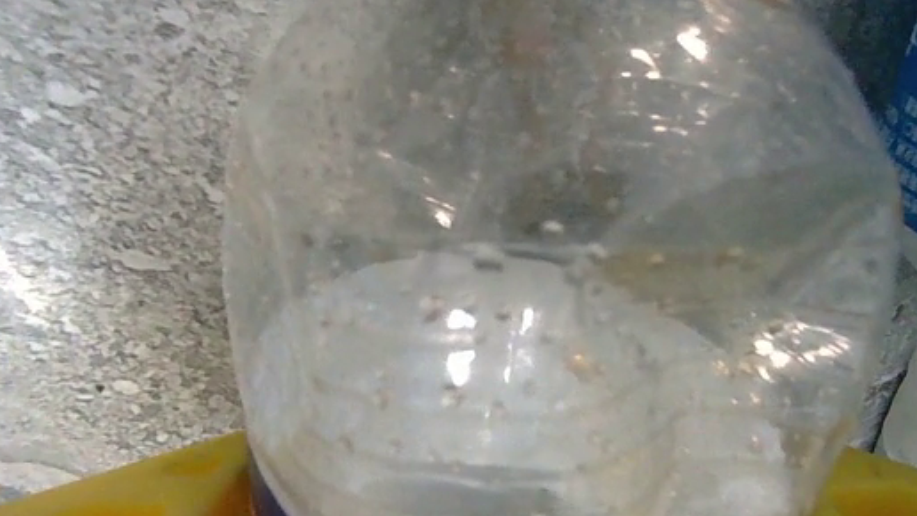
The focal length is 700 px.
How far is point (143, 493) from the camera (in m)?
0.071
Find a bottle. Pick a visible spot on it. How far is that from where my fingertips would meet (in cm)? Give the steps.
Where the fingertips would meet: pixel (488, 456), depth ≈ 9.3 cm
Bottle: pixel (562, 209), depth ≈ 6.9 cm
Ahead = object depth - fingertip depth = 6.9 - 9.3 = -2.4 cm
Right of the fingertips ≈ 0.7 cm
Down from the fingertips ≈ -3.4 cm
Total distance = √(ahead² + right² + down²) = √((-2.4)² + 0.7² + (-3.4)²) = 4.2 cm
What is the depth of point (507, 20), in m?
0.076
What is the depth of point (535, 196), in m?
0.069
